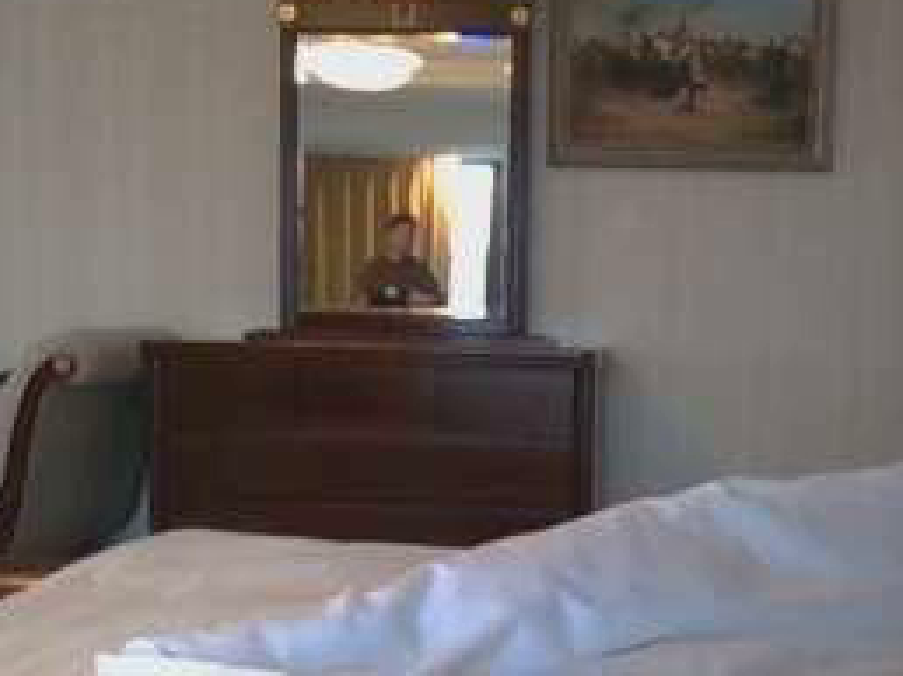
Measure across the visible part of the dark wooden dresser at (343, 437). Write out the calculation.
Actual size ≈ 107.8 cm
Endpoints: (157, 433), (597, 444)
Size in pixels = √((597 − 157)² + (444 − 433)²) = 440 px
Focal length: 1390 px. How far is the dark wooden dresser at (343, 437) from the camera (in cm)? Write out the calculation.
Distance = focal length × actual size ÷ size in pixels = 1390 × 107.8 ÷ 440 = 340.6 cm
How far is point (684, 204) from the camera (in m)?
3.692
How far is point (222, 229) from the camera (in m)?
3.722
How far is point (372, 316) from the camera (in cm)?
372.7
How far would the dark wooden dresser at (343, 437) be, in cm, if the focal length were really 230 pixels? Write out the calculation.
Distance = focal length × actual size ÷ size in pixels = 230 × 107.8 ÷ 440 = 56.4 cm
